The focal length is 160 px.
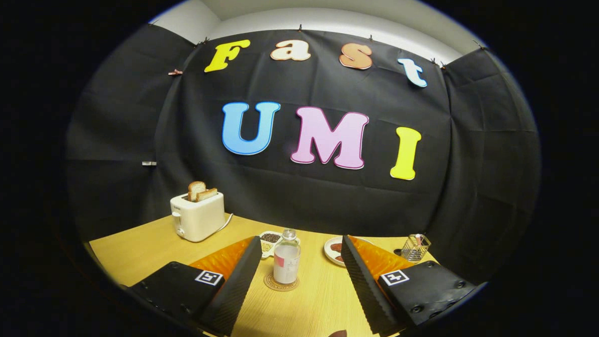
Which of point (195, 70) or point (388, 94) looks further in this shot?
point (195, 70)

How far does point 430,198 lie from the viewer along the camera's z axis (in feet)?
2.240

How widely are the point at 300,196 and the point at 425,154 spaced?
0.698 meters

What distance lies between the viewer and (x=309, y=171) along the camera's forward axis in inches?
29.68

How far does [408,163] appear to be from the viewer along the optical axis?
2.269ft

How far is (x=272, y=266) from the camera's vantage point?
365 mm

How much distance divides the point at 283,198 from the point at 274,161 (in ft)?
0.674

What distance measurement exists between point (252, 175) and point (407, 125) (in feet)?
2.741

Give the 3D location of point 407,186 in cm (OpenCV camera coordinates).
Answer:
(54.1, 10.3, 69.9)

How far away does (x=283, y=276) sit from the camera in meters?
0.283

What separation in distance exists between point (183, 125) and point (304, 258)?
1.056 m

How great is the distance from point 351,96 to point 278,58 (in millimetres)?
495

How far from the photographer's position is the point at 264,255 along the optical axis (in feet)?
1.338

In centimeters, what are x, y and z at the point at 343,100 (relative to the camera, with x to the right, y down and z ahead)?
(20.9, -37.5, 71.6)

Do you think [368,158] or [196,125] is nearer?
[368,158]

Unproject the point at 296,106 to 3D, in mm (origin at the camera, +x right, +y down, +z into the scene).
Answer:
(-18, -345, 744)

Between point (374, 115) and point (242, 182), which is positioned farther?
point (242, 182)

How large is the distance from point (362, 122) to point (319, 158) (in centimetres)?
28.6

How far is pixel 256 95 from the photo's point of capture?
0.764m

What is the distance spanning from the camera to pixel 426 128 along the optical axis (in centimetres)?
66.4

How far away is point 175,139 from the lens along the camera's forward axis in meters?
0.847
